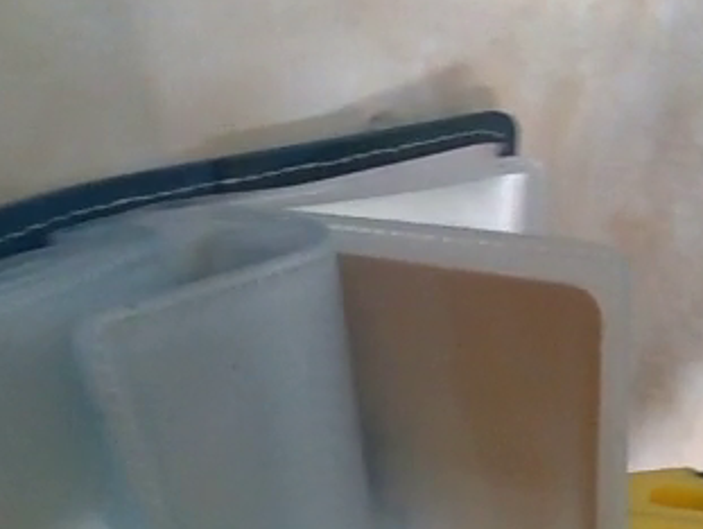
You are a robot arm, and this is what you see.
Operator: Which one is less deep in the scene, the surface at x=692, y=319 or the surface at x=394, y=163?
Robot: surface at x=394, y=163
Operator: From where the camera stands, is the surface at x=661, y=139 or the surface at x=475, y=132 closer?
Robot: surface at x=475, y=132
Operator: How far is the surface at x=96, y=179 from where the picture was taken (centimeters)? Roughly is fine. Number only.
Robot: 11
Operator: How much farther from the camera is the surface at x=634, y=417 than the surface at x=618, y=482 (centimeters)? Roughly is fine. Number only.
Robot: 13
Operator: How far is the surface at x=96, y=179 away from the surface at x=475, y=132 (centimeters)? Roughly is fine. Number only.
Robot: 7
